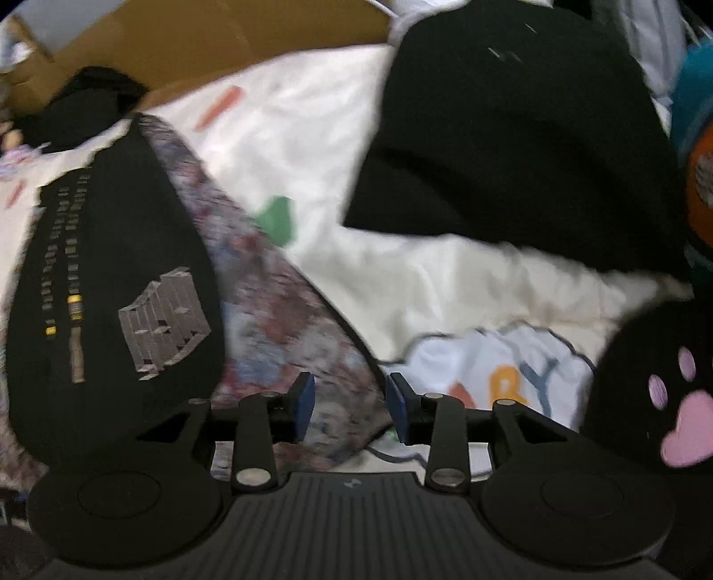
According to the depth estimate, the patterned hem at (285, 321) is 0.223 meters from the camera.
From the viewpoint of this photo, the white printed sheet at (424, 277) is 0.217 meters away.
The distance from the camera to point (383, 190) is 0.239 meters.
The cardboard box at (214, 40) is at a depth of 0.364 meters.
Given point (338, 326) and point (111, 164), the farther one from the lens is point (111, 164).
